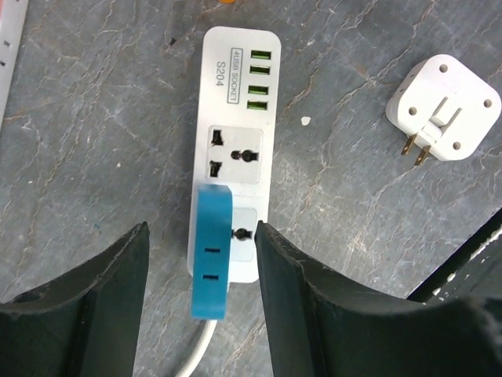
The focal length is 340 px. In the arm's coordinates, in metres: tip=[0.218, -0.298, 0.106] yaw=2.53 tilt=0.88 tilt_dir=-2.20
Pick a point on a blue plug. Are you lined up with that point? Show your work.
Blue plug: at (215, 195)
Where the gripper would land if it went straight down: (203, 230)
Offset right in the picture ≈ 0.005 m
Offset up in the picture ≈ 0.015 m
Picture right, in the arm's axes = (cos(yaw), sin(yaw)) = (cos(2.53), sin(2.53)) = (-0.819, 0.574)
Picture up, in the arm's axes = (-sin(yaw), cos(yaw)) = (-0.574, -0.819)
Move = offset right · picture right + offset up · picture up = 0.005 · (-0.819, 0.574) + 0.015 · (-0.574, -0.819) = (-0.013, -0.009) m
New position = tip + move = (0.218, -0.298) + (-0.013, -0.009) = (0.205, -0.307) m
Length of the move = √((-0.013)² + (-0.009)²) = 0.016 m
Lined up (within 0.02 m)? 0.016 < 0.02, so yes
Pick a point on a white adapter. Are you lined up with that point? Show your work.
White adapter: at (443, 105)
Where the gripper would land if it went straight down: (203, 230)
Offset right in the picture ≈ 0.166 m
Offset up in the picture ≈ 0.075 m
Picture right, in the arm's axes = (cos(yaw), sin(yaw)) = (cos(2.53), sin(2.53)) = (-0.819, 0.574)
Picture up, in the arm's axes = (-sin(yaw), cos(yaw)) = (-0.574, -0.819)
Move = offset right · picture right + offset up · picture up = 0.166 · (-0.819, 0.574) + 0.075 · (-0.574, -0.819) = (-0.179, 0.034) m
New position = tip + move = (0.218, -0.298) + (-0.179, 0.034) = (0.039, -0.264) m
Length of the move = √((-0.179)² + 0.034²) = 0.182 m
Lined up (within 0.02 m)? 0.182 ≥ 0.02, so no
